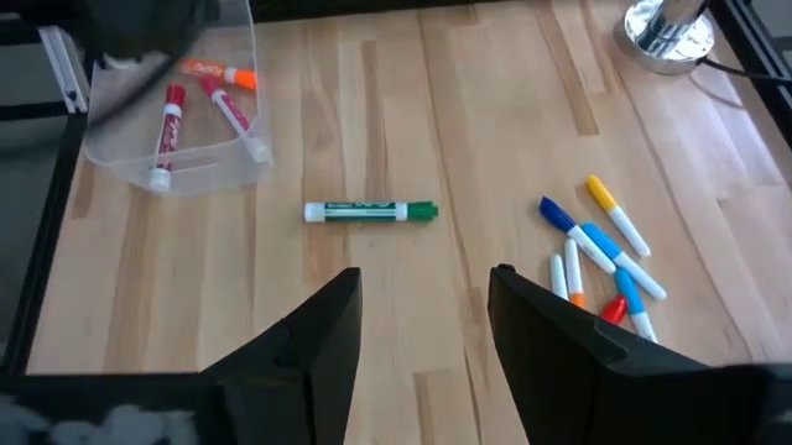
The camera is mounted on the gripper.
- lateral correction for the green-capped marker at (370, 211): left
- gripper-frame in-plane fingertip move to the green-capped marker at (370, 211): left by 3.2 cm and down by 6.6 cm
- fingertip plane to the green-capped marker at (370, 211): 24.9 cm
